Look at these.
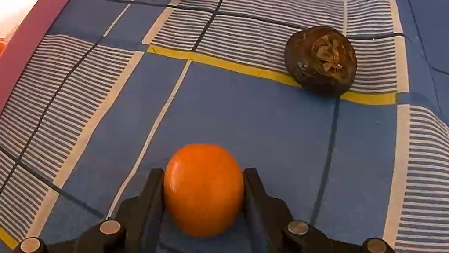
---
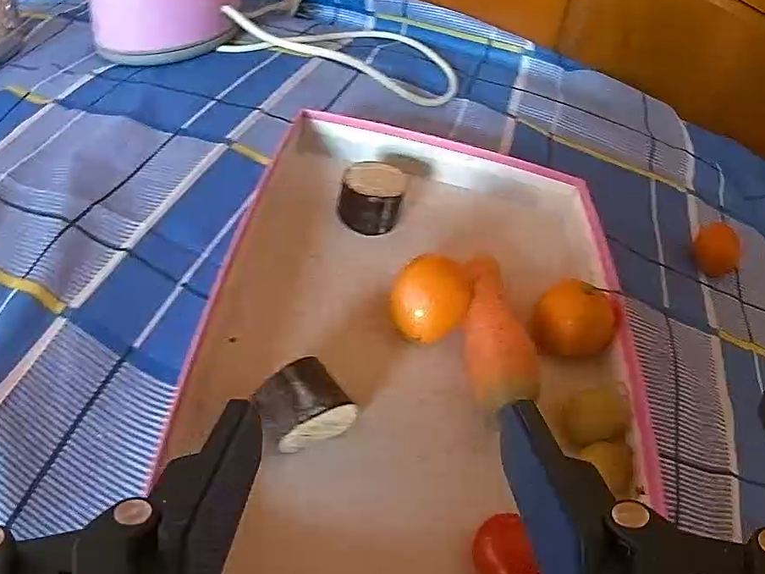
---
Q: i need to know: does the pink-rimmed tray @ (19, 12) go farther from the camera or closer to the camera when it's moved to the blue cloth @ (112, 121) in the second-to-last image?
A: closer
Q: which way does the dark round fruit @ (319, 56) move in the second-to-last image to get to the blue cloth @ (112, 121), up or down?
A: down
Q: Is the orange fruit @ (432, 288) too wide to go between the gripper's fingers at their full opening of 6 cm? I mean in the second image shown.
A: nope
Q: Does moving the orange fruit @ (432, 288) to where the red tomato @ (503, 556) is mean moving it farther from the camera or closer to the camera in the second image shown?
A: closer
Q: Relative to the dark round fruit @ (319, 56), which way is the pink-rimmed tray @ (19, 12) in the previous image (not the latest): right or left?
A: left
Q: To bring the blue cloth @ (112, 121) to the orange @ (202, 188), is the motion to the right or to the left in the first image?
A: right
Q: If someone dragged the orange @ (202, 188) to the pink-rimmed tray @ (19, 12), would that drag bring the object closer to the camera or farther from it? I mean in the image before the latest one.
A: farther
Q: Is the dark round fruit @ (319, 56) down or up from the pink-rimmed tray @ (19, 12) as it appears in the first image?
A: down
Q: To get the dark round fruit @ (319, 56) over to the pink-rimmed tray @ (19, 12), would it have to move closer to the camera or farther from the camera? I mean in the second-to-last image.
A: farther
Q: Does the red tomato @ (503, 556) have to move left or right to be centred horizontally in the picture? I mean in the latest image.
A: left
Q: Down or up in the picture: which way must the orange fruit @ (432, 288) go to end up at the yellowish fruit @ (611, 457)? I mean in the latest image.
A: down
